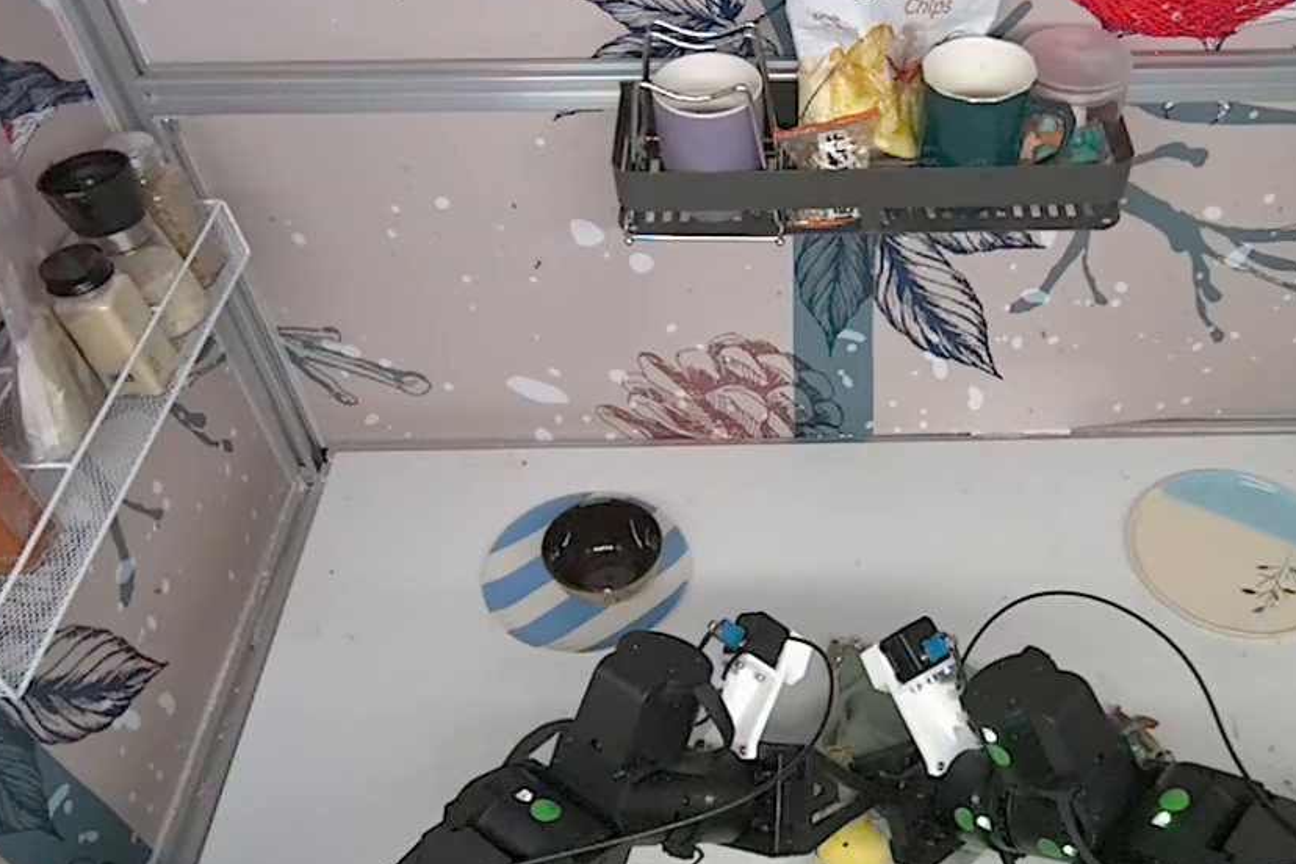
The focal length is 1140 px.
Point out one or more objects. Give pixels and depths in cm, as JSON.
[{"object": "dark ceramic bowl", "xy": [598, 547], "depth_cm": 109.5}, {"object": "blue striped plate", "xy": [570, 572], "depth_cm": 109.1}, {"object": "cream and blue plate", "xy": [1212, 547], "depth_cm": 113.1}]
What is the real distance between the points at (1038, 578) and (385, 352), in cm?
71.3
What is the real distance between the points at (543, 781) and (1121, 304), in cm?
83.2
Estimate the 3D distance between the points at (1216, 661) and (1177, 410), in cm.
34.0
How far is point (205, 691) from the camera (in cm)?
109.5
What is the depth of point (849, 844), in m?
0.825
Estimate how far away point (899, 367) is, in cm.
123.7
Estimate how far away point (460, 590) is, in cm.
110.9
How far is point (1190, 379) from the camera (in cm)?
125.1
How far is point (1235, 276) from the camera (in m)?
1.166
